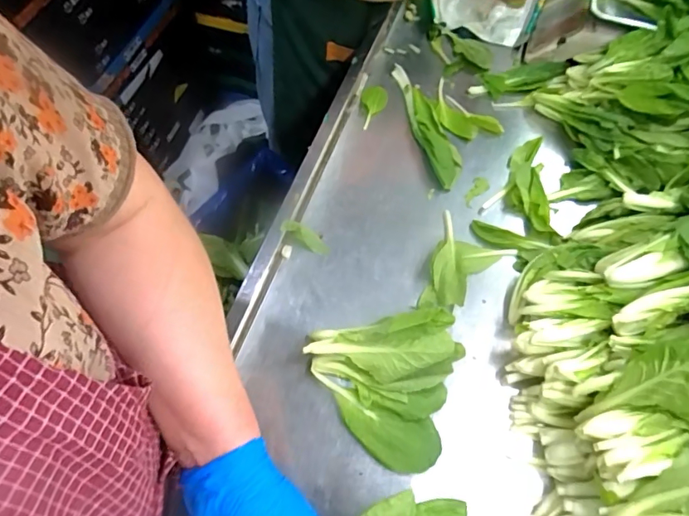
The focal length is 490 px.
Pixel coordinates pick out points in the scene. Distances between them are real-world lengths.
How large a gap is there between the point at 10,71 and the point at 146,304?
0.540 ft

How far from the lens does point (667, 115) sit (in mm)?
610

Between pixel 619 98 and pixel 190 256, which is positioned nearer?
pixel 190 256

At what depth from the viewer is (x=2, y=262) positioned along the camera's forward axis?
0.201 metres

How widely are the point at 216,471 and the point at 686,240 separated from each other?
0.478m

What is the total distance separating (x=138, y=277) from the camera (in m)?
0.349

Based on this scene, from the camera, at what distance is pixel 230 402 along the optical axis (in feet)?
1.244

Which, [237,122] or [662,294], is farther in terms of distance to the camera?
[237,122]

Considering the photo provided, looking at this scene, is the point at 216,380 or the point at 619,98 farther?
the point at 619,98

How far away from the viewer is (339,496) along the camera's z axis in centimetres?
47.8

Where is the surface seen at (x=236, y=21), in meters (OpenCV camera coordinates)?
(-0.305, -0.686, 1.408)

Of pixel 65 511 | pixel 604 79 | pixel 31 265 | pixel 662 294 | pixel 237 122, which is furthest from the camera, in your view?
pixel 237 122

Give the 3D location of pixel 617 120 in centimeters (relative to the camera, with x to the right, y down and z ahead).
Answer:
(38.3, -19.3, 64.2)

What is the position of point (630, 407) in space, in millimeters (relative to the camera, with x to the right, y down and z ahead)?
(255, 132, 416)

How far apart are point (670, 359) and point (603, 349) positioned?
7.0cm

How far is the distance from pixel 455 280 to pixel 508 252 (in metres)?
0.086

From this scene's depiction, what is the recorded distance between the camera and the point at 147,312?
0.351 m

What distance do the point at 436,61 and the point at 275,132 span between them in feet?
1.150

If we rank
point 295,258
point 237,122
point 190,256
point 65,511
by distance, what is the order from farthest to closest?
point 237,122
point 295,258
point 190,256
point 65,511

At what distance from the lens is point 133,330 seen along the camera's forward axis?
13.86 inches

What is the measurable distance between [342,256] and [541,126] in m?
0.378

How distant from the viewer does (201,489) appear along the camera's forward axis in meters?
0.360

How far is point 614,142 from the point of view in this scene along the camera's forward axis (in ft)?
2.058
